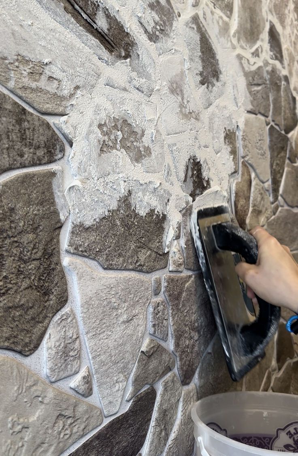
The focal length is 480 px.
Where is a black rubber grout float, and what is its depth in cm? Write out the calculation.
Position in the image: (227, 284)
Endpoints: (207, 191), (253, 366)
Apparent size = √((253 − 207)² + (366 − 191)²) = 181 px
True size ≈ 25.8 cm
Distance from the camera = focal length × true size ÷ apparent size = 480 × 25.8 ÷ 181 = 68.4 cm
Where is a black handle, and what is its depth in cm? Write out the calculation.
Position in the image: (266, 310)
Endpoints: (230, 222), (263, 351)
Apparent size = √((263 − 230)² + (351 − 222)²) = 133 px
True size ≈ 18.6 cm
Distance from the camera = focal length × true size ÷ apparent size = 480 × 18.6 ÷ 133 = 67.1 cm
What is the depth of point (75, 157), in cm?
52.6
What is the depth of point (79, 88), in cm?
53.0
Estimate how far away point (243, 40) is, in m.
0.845
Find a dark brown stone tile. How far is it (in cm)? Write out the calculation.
Position in the image: (188, 321)
Endpoints: (185, 274), (189, 382)
Apparent size = √((189 − 185)² + (382 − 274)²) = 108 px
True size ≈ 15.4 cm
Distance from the camera = focal length × true size ÷ apparent size = 480 × 15.4 ÷ 108 = 68.4 cm
